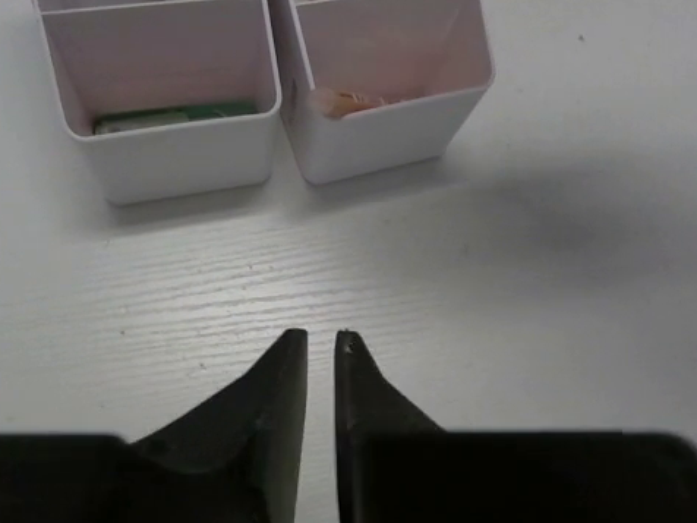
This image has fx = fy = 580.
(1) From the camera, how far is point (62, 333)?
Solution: 28.1 centimeters
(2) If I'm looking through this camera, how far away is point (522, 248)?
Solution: 34.0 centimeters
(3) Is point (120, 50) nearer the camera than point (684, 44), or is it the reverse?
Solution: point (120, 50)
